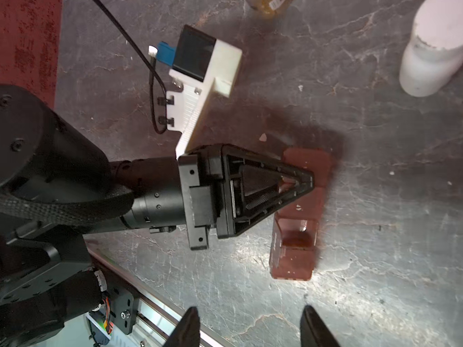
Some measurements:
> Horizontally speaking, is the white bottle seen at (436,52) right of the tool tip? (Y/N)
Y.
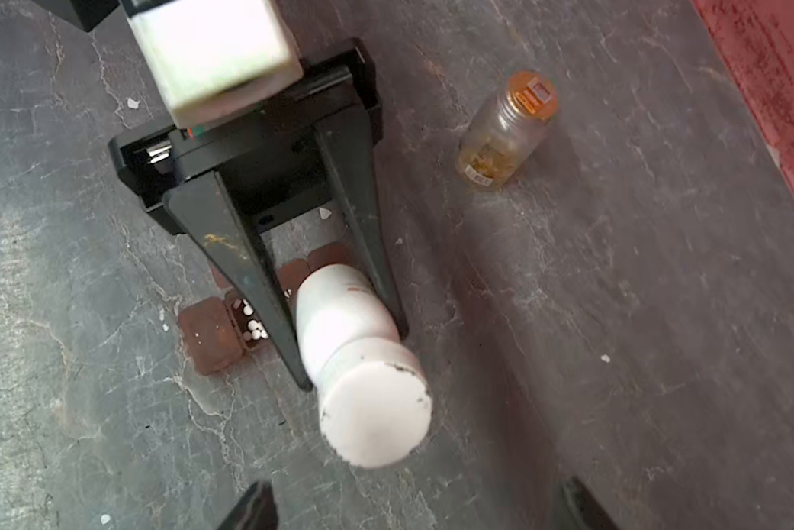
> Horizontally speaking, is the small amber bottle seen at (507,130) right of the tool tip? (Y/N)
Y.
